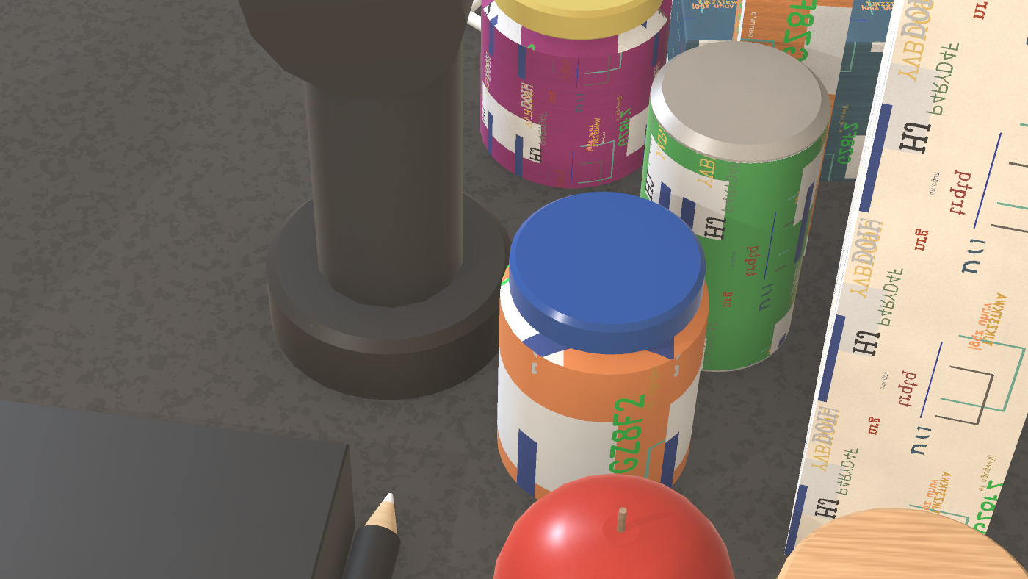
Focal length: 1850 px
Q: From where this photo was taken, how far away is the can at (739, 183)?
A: 66.2 centimeters
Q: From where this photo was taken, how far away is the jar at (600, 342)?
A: 62.0 centimeters
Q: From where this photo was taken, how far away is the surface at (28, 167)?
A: 81.7 centimeters
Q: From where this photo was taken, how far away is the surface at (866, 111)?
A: 79.0 centimeters
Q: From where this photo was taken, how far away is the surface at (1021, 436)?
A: 72.3 centimeters
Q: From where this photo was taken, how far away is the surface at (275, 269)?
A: 72.9 centimeters
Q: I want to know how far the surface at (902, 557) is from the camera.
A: 55.2 centimeters
